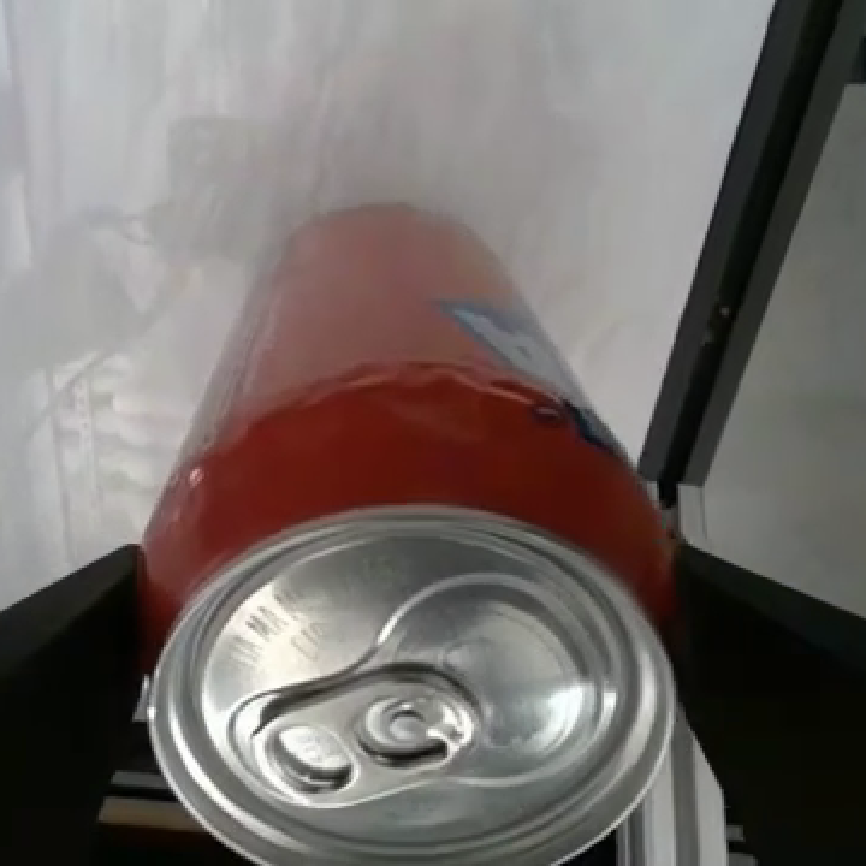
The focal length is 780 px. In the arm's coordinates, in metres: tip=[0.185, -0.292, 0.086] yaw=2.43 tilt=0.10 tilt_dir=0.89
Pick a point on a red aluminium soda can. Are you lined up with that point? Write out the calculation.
Red aluminium soda can: at (407, 585)
Spot straight below the gripper: (398, 576)
Offset right in the image ≈ -0.001 m
Offset up in the image ≈ 0.012 m
Image right, in the arm's axes = (cos(yaw), sin(yaw)) = (cos(2.43), sin(2.43)) = (-0.757, 0.653)
Image up, in the arm's axes = (-sin(yaw), cos(yaw)) = (-0.653, -0.757)
Move = offset right × image right + offset up × image up = -0.001 × (-0.757, 0.653) + 0.012 × (-0.653, -0.757) = (-0.007, -0.010) m
Goal = tip + move = (0.185, -0.292) + (-0.007, -0.010) = (0.178, -0.302) m
Length of the move = √((-0.007)² + (-0.010)²) = 0.012 m
Lined up (within 0.02 m)? 0.012 < 0.02, so yes
